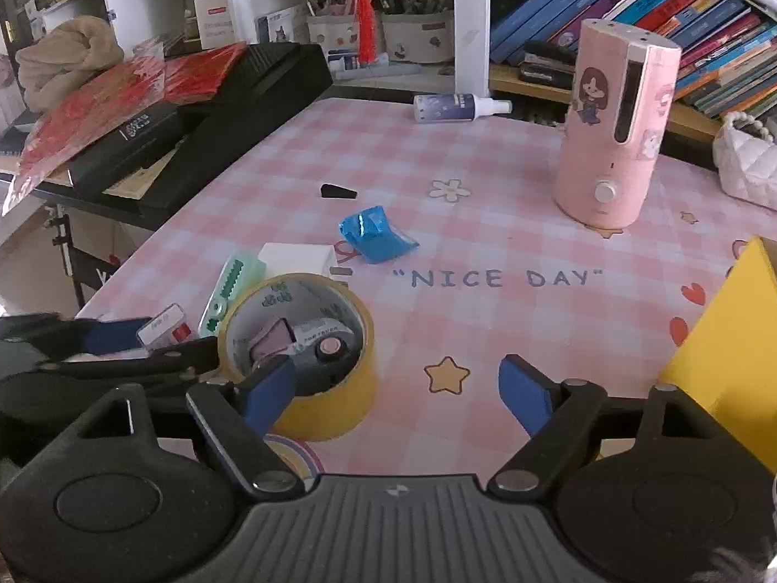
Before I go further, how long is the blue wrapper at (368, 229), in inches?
1.8in.
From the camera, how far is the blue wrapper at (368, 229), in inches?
11.0in.
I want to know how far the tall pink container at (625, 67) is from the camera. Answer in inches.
9.0in.
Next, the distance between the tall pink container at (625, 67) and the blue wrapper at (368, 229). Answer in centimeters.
21.6cm.
